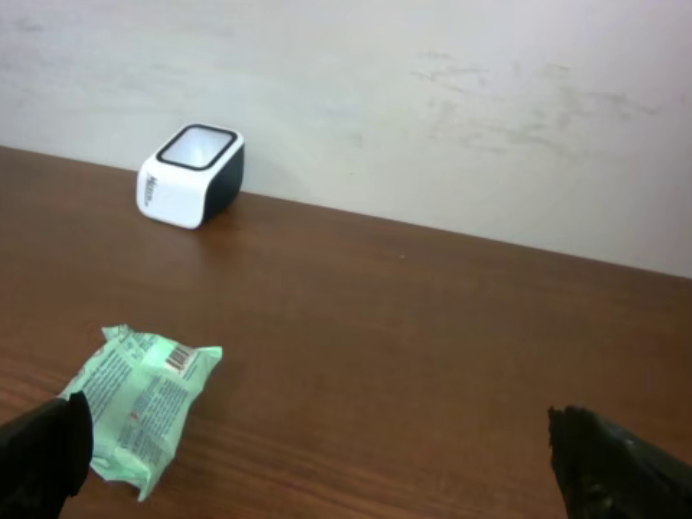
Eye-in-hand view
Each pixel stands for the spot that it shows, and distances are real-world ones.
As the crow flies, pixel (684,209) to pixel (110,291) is 62.8cm.
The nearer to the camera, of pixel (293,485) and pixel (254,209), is pixel (293,485).
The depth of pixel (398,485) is 28.3cm.
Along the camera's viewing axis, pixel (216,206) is 55.0cm out.
